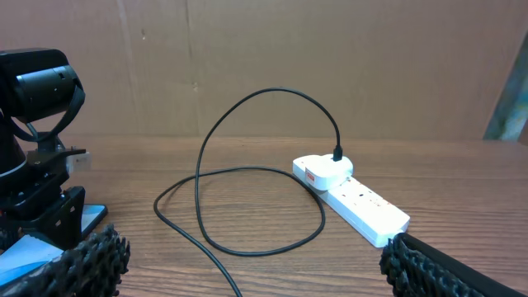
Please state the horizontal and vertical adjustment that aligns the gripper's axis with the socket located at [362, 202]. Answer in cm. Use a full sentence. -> The in-plane displacement from the gripper axis to the socket located at [362, 202] amounts to 13.7 cm right and 15.0 cm down.
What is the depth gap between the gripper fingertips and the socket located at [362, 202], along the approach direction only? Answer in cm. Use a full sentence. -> Projected onto the approach axis, the distance from the fingertips to the socket located at [362, 202] comes to 23.3 cm.
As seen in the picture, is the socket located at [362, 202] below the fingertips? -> No.
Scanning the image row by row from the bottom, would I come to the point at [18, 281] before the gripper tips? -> Yes.
